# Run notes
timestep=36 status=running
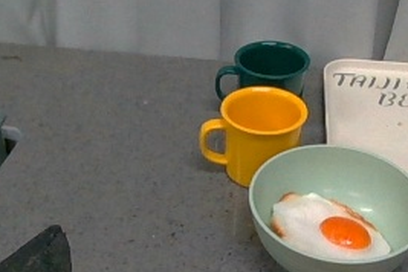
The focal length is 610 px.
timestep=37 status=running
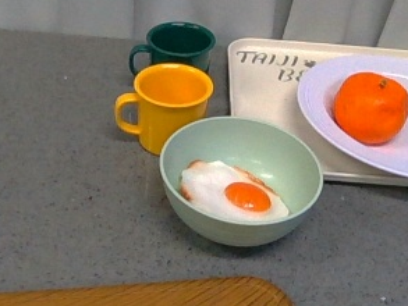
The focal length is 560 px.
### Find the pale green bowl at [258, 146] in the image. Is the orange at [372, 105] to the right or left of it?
right

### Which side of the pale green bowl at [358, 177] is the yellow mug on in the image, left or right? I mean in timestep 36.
left

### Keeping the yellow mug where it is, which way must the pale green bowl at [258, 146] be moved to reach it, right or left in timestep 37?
left

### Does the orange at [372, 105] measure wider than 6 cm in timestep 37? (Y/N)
Y

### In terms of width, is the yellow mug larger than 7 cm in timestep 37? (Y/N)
Y

